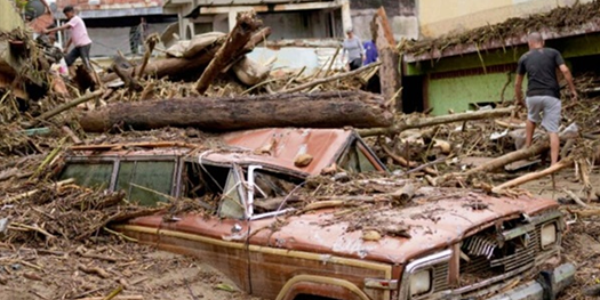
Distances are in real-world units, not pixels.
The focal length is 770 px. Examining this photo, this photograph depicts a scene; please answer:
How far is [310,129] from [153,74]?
5.47m

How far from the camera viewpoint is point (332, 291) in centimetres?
489

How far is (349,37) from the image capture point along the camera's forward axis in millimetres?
18014

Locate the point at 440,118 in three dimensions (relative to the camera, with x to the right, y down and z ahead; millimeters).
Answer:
(1834, -419, 10165)

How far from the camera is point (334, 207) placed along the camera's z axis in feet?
19.1

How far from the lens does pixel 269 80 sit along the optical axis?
1223 centimetres

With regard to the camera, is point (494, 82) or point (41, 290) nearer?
point (41, 290)

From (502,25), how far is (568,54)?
1.58 m

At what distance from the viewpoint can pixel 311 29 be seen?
103ft

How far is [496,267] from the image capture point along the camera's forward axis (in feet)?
17.6

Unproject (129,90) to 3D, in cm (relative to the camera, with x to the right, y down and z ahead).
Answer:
(-263, -92, 1179)

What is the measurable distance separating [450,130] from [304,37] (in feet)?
63.2

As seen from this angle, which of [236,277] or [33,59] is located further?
[33,59]

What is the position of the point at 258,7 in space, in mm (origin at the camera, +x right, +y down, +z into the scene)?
(-1604, -5571, 29932)

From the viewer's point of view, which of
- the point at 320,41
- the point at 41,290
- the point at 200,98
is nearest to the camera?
the point at 41,290

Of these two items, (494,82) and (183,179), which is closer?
(183,179)

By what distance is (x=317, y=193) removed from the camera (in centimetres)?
618

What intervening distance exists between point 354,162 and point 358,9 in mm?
23204

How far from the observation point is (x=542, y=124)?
990 centimetres

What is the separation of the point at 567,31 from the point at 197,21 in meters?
19.3

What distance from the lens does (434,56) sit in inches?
657

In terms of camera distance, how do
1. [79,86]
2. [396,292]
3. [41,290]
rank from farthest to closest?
1. [79,86]
2. [41,290]
3. [396,292]

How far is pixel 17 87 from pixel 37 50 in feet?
2.52
